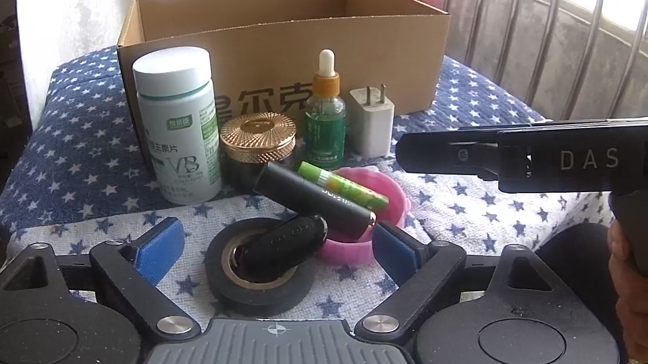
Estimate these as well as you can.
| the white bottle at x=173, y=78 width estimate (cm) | 4.7 |
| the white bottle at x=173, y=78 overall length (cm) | 10.7 |
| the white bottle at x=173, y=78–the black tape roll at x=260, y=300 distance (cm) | 13.0 |
